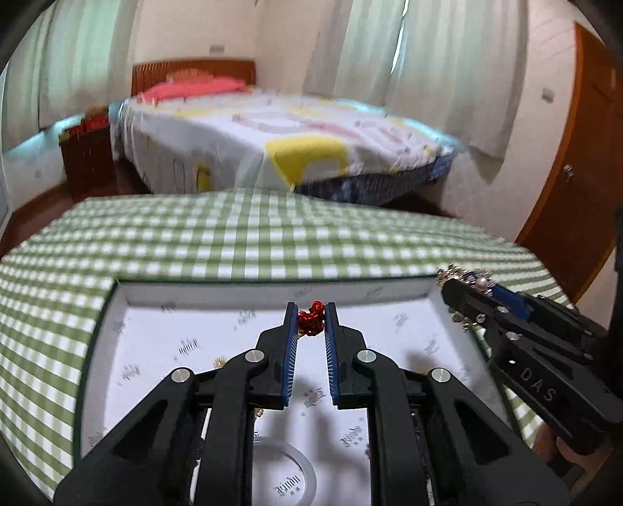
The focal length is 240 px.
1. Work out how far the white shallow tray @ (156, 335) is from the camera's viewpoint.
167 mm
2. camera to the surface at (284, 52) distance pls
1788 mm
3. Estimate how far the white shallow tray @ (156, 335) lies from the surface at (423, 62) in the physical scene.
1808 mm
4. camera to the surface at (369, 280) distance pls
221 mm
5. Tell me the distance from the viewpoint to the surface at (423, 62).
1068 mm
